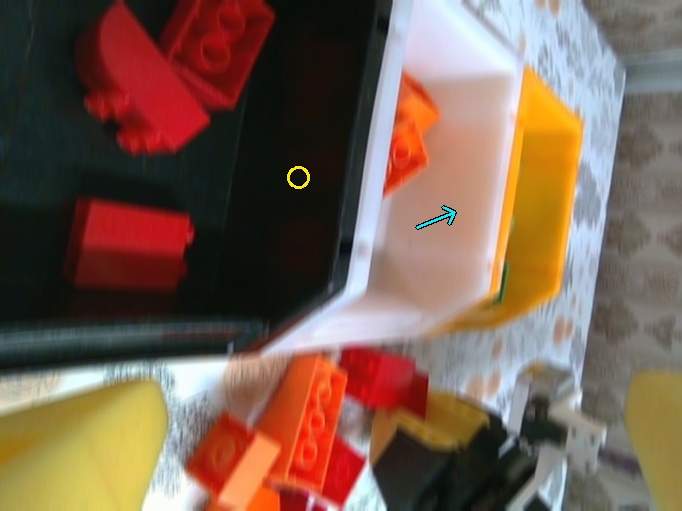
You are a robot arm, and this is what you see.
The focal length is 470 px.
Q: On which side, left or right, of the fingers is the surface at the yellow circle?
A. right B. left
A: B.
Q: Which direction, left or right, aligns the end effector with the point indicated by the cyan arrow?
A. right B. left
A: A.
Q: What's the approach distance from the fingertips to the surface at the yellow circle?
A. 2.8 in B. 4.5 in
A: B.
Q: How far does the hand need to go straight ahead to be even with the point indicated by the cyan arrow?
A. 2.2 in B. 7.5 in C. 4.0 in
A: B.
